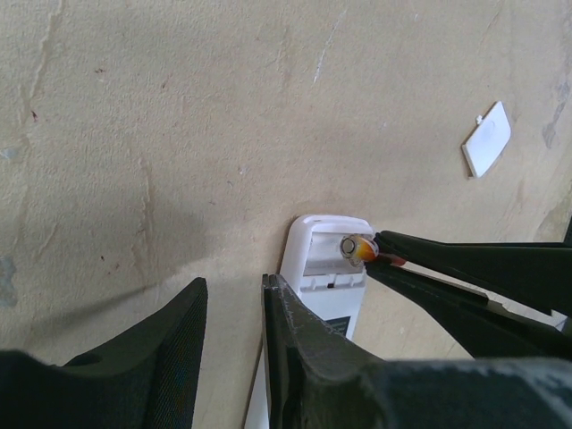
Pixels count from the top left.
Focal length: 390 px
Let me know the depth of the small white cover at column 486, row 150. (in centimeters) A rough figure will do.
28 cm
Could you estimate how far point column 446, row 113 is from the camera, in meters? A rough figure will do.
0.25 m
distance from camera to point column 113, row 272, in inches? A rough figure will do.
5 in
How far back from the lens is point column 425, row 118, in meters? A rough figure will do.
0.23 m
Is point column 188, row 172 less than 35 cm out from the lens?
yes
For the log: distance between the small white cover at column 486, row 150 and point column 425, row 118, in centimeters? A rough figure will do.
7 cm
